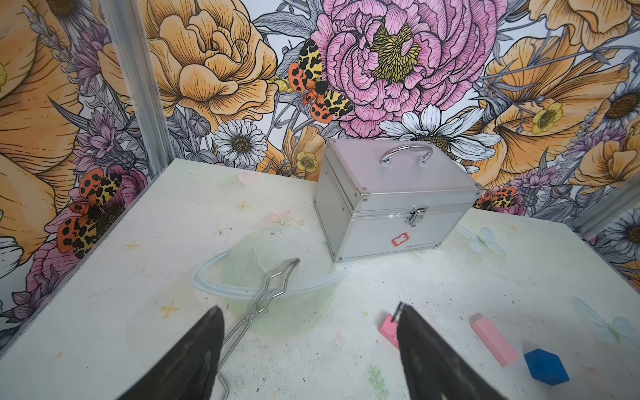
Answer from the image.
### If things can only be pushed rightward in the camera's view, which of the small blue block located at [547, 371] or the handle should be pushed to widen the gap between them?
the small blue block

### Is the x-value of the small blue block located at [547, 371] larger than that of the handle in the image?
yes

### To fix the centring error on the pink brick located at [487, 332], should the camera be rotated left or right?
right

